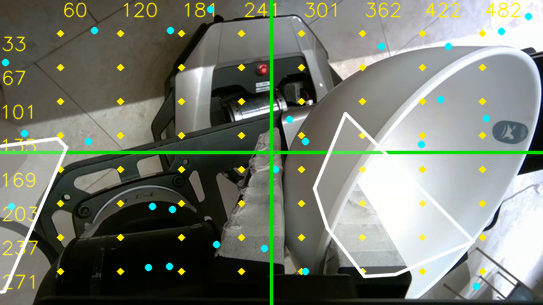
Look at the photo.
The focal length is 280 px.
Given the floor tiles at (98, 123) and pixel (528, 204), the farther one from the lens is pixel (528, 204).
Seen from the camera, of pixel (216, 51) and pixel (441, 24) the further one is pixel (441, 24).
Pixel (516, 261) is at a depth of 2517mm.
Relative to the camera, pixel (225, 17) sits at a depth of 855mm.
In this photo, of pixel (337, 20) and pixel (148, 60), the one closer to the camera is pixel (148, 60).
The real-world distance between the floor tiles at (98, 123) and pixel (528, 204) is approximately 3176mm.
